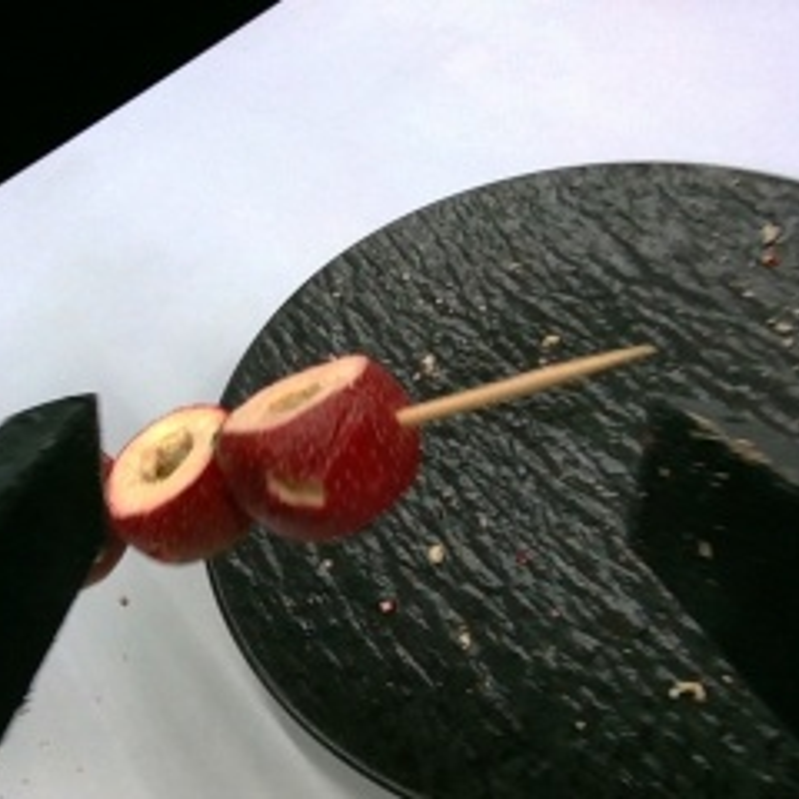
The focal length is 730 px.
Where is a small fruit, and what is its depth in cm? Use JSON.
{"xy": [317, 451], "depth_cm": 8.9}
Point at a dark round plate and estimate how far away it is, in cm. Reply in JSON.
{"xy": [484, 690], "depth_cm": 15.8}
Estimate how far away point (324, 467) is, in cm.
8.8
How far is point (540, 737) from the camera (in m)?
0.147
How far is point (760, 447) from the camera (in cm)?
7.7
